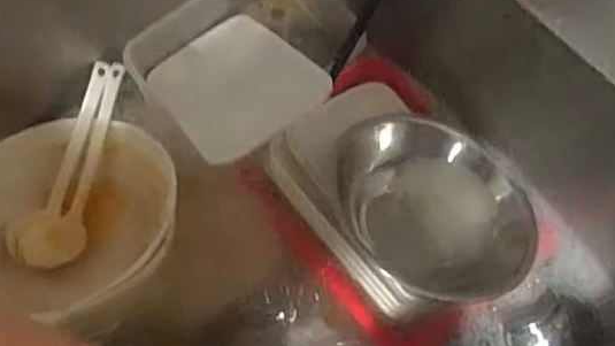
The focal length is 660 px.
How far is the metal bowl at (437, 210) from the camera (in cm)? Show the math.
Edges: (339, 209), (534, 210)
True size across the view ≈ 17.6 cm
Size in the image = √((534 − 339)² + (210 − 209)²) = 195 px
Depth = focal length × true size / size in the image = 660 × 17.6 / 195 = 59.6 cm
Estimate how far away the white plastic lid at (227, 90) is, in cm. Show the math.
Edges: (182, 134), (298, 49)
True size across the view ≈ 14.1 cm
Size in the image = √((298 − 182)² + (134 − 49)²) = 144 px
Depth = focal length × true size / size in the image = 660 × 14.1 / 144 = 64.6 cm
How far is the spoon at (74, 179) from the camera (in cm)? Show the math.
Edges: (125, 71), (22, 267)
True size across the view ≈ 21.9 cm
Size in the image = √((125 − 22)² + (267 − 71)²) = 221 px
Depth = focal length × true size / size in the image = 660 × 21.9 / 221 = 65.4 cm
